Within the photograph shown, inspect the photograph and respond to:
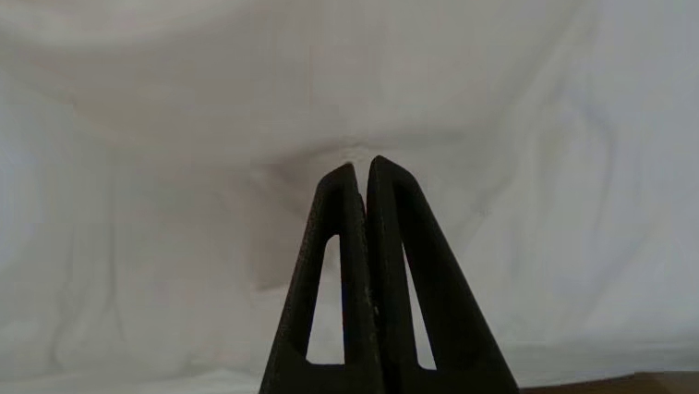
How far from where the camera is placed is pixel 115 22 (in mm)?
185

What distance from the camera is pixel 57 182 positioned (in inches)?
7.50

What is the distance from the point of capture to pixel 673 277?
23.2 centimetres

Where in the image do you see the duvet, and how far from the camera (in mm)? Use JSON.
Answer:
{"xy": [88, 127], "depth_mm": 190}

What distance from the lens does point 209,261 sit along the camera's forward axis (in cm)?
20.2

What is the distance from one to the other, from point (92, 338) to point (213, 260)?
5.2 cm

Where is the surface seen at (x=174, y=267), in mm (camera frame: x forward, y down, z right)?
(200, 24, -60)

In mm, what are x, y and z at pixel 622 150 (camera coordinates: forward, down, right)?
(218, -16, 96)

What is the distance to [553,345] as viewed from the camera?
0.238 metres

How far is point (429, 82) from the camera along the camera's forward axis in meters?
0.203

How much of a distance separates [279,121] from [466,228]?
0.074 m

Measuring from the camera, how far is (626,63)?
0.217 m

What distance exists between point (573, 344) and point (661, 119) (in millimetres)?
90

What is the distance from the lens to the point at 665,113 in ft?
0.720
